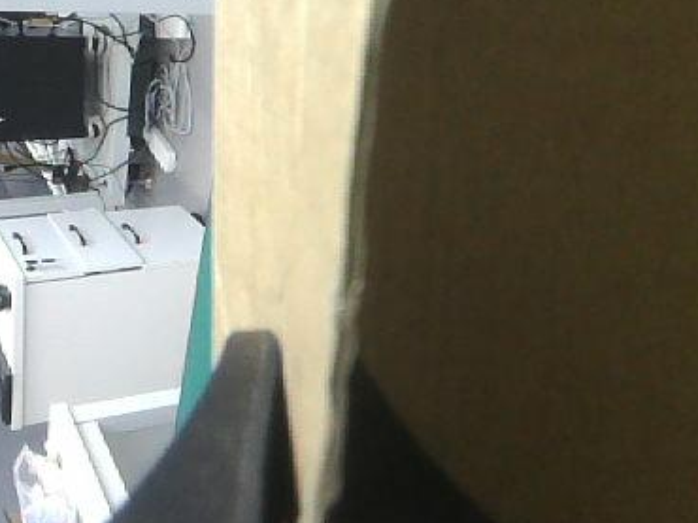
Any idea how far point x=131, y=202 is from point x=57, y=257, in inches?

roughly 36.7 inches

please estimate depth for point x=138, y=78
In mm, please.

roughly 2918 millimetres

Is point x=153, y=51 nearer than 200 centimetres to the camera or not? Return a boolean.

false

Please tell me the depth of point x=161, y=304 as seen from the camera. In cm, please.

roughly 243.5 centimetres

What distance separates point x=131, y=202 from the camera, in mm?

roughly 3245 millimetres

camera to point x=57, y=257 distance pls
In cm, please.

roughly 233.5 centimetres

